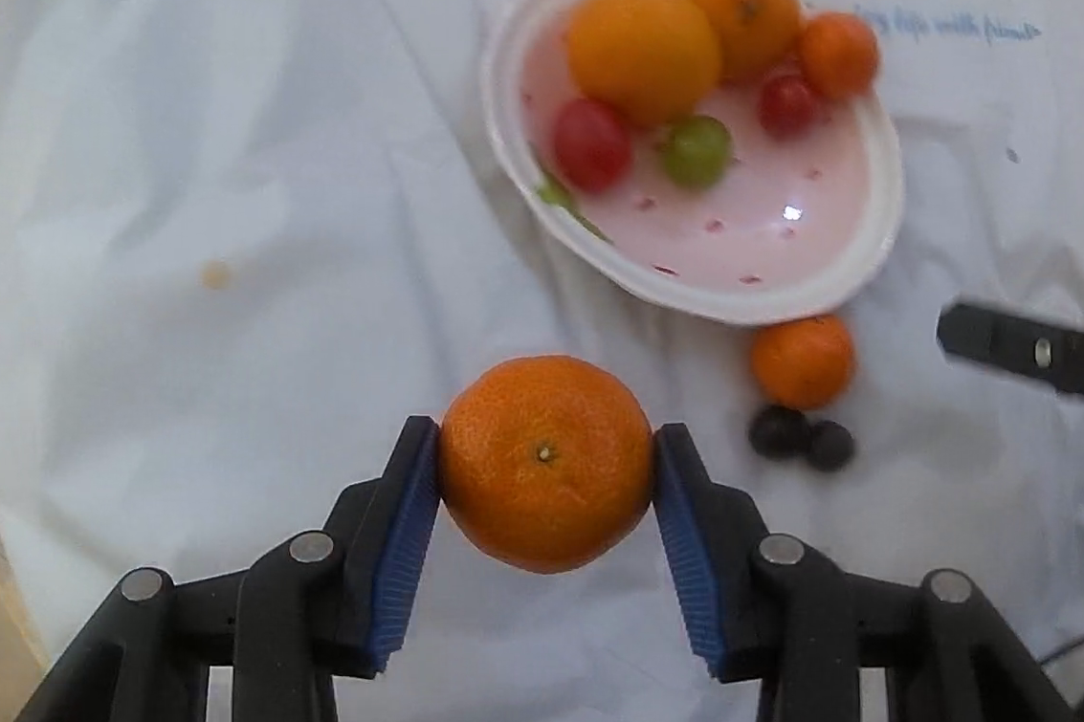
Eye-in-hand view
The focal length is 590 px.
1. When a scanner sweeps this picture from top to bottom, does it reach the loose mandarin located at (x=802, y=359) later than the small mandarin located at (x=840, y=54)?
Yes.
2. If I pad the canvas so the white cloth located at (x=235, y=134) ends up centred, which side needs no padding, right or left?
Right.
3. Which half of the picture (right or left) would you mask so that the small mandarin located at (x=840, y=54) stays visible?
Left.
